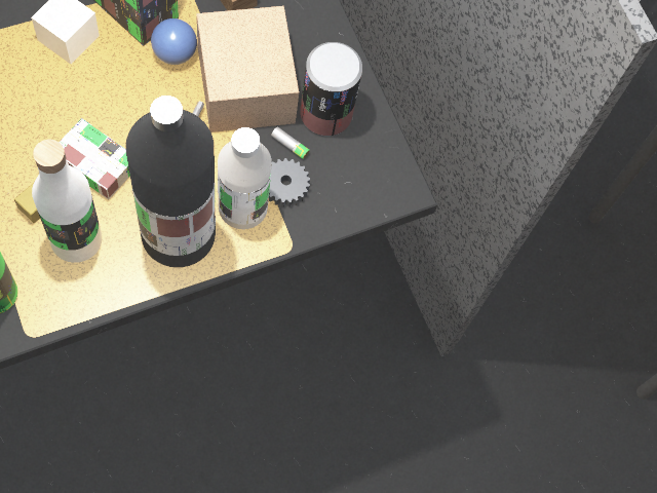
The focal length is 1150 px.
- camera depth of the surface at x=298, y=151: 1.42 m
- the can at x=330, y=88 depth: 1.33 m
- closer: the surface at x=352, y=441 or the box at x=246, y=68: the box at x=246, y=68
